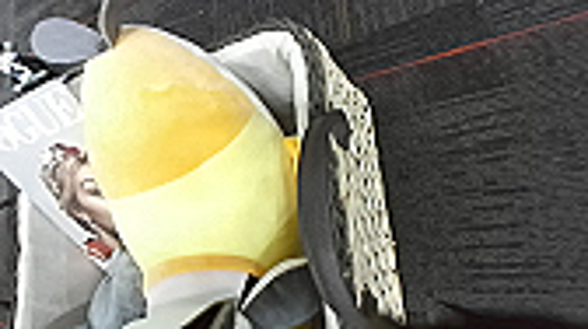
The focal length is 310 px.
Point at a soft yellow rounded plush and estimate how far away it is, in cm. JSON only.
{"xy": [190, 155], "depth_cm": 19.7}
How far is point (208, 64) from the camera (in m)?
0.206
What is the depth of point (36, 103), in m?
0.258
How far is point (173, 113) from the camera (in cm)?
19.1
